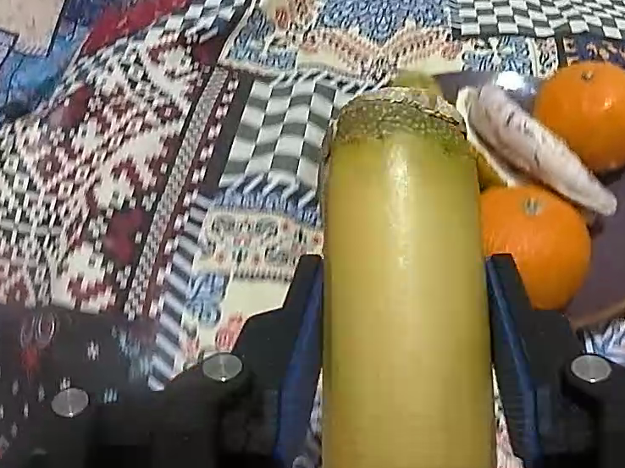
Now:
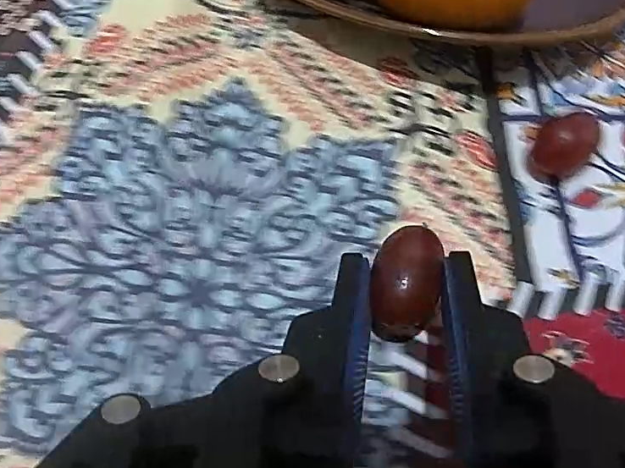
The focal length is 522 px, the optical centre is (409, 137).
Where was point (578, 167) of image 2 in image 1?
hidden
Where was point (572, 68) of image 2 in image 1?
[611, 320]
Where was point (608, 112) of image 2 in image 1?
out of view
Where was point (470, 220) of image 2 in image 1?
hidden
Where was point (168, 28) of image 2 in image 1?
hidden
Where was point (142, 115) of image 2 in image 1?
hidden
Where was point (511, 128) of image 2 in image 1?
hidden
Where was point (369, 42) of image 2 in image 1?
hidden
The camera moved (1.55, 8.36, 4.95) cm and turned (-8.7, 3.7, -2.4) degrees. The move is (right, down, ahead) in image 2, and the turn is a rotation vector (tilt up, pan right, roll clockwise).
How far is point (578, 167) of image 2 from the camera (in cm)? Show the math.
Match in image 1: hidden, so can't triangulate
Depth ≈ 16.6 cm
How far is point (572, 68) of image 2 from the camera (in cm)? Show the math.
Match in image 1: (611, 320)
Lens distortion: too large to triangulate
Depth ≈ 19.5 cm
